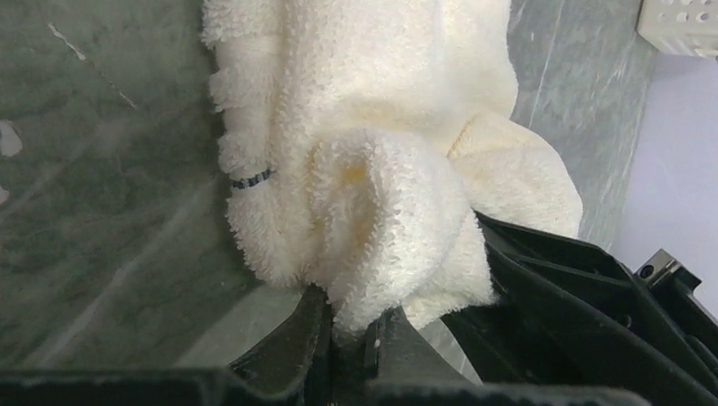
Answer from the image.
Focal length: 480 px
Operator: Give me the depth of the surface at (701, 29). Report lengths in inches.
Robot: 17.0 inches
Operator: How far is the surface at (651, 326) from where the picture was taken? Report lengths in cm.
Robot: 14.2 centimetres
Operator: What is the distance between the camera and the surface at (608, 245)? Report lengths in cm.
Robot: 64.5 centimetres
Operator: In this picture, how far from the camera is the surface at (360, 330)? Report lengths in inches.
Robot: 4.1 inches
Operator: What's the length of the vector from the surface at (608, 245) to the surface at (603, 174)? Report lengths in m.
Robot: 0.186 metres
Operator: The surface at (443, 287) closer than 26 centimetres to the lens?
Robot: yes
